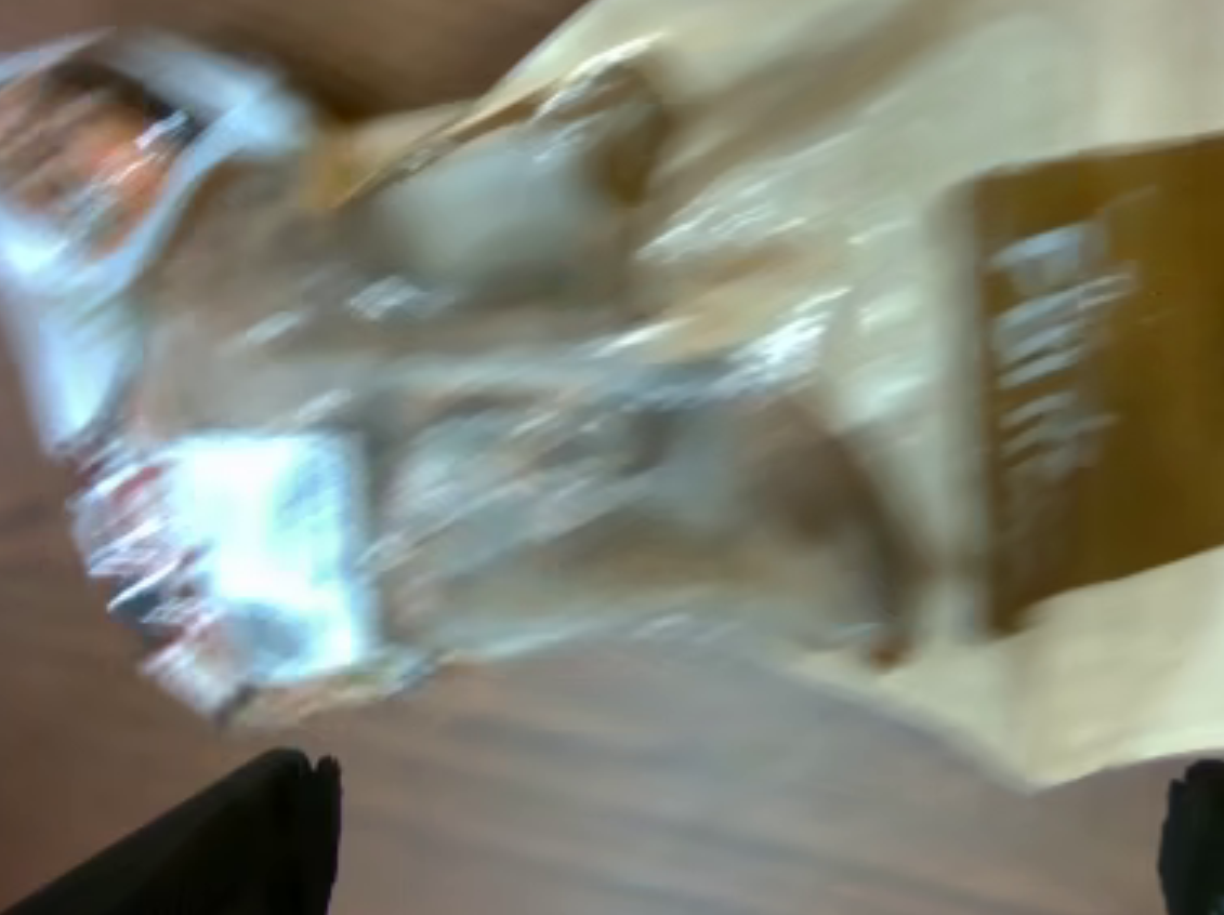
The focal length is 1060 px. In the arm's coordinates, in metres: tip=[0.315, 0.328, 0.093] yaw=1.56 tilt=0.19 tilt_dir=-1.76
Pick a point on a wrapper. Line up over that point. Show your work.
Wrapper: at (761, 342)
Going straight down, the gripper lands at: (849, 463)
Offset right in the picture ~ -0.014 m
Offset up in the picture ~ 0.020 m
Picture right, in the arm's axes = (cos(yaw), sin(yaw)) = (cos(1.56), sin(1.56)) = (0.011, 1.000)
Picture up, in the arm's axes = (-sin(yaw), cos(yaw)) = (-1.000, 0.011)
Move = offset right * picture right + offset up * picture up = -0.014 * (0.011, 1.000) + 0.020 * (-1.000, 0.011) = (-0.020, -0.014) m
New position = tip + move = (0.315, 0.328) + (-0.020, -0.014) = (0.295, 0.314) m
Length of the move = sqrt((-0.020)**2 + (-0.014)**2) = 0.024 m
Lined up to begin with (within 0.02 m)? 0.024 >= 0.02, so no
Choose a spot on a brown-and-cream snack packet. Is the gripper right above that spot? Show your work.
Brown-and-cream snack packet: at (1001, 56)
Going straight down, the gripper lands at: (849, 463)
Offset right in the picture ~ 0.018 m
Offset up in the picture ~ 0.060 m
Picture right, in the arm's axes = (cos(yaw), sin(yaw)) = (cos(1.56), sin(1.56)) = (0.011, 1.000)
Picture up, in the arm's axes = (-sin(yaw), cos(yaw)) = (-1.000, 0.011)
Move = offset right * picture right + offset up * picture up = 0.018 * (0.011, 1.000) + 0.060 * (-1.000, 0.011) = (-0.060, 0.019) m
New position = tip + move = (0.315, 0.328) + (-0.060, 0.019) = (0.255, 0.347) m
Length of the move = sqrt((-0.060)**2 + 0.019**2) = 0.063 m
Lined up (within 0.02 m)? 0.063 >= 0.02, so no
